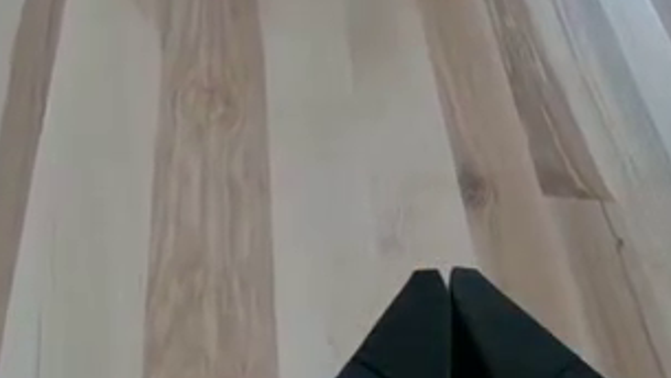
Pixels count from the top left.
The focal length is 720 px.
<question>the depth at the spot at [243, 357]?
Options: 0.54 m | 0.25 m</question>
<answer>0.25 m</answer>
<question>Find the distance between the spot at [196, 176] and the camera.
Options: 0.29 m | 0.50 m | 0.85 m | 1.45 m</question>
<answer>0.29 m</answer>
<question>Taking depth into account, what's the distance between the spot at [612, 302] and the spot at [243, 357]?
Options: 0.33 m | 0.17 m</question>
<answer>0.17 m</answer>
